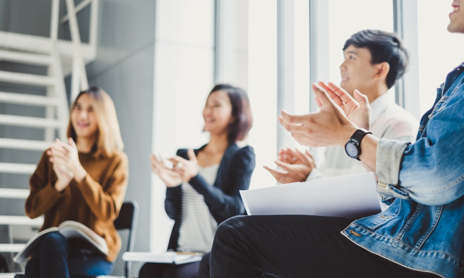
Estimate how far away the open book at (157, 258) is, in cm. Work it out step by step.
Edges: (122, 254), (201, 259)
Real size ≈ 36.8 cm
Size in the image = √((201 - 122)² + (259 - 254)²) = 79 px
Focal length ≈ 470 px
Depth = focal length · real size / size in the image = 470 · 36.8 / 79 = 218.9 cm
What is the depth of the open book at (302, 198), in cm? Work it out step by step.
Edges: (245, 210), (378, 194)
Real size ≈ 33.0 cm
Size in the image = √((378 - 245)² + (210 - 194)²) = 134 px
Depth = focal length · real size / size in the image = 470 · 33.0 / 134 = 115.7 cm
